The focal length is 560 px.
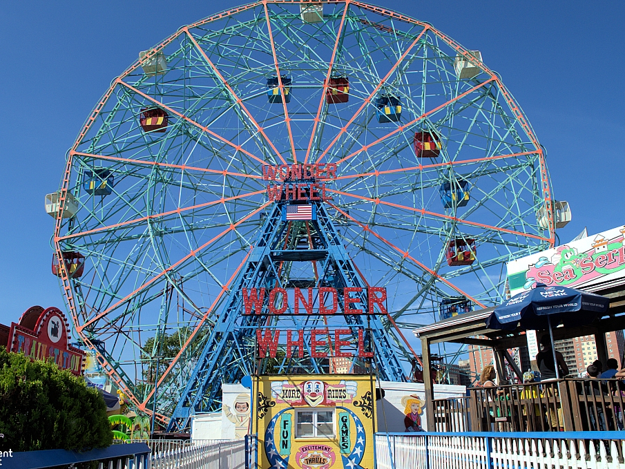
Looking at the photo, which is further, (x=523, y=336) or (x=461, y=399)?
(x=523, y=336)

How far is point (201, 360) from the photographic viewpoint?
72.8 feet

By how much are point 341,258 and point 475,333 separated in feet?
42.3

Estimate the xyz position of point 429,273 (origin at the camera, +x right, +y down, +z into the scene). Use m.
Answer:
(5.11, 1.71, 24.53)

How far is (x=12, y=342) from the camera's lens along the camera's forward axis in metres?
15.9

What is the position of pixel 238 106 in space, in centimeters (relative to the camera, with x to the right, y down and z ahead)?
(-336, -584, 2561)

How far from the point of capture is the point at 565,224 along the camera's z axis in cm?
2390

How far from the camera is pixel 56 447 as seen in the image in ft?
14.5

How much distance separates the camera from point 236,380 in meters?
25.2

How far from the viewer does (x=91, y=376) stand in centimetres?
2493

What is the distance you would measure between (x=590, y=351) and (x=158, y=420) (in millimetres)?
44693

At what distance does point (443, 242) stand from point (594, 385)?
18.3 meters

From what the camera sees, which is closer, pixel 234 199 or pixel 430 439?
pixel 430 439

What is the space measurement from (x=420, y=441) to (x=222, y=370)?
596 inches

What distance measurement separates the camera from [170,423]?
69.2 feet

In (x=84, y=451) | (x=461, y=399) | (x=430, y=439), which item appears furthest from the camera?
(x=461, y=399)

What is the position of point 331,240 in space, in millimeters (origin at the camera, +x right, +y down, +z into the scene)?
(813, 262, 23671)

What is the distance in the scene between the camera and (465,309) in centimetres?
2498

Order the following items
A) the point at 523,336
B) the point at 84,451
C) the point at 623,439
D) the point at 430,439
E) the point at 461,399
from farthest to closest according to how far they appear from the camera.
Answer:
the point at 523,336 → the point at 461,399 → the point at 430,439 → the point at 84,451 → the point at 623,439

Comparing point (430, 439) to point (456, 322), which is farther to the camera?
point (456, 322)

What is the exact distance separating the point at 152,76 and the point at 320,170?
32.3ft

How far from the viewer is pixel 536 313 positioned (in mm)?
7533

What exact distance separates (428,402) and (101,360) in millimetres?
18154
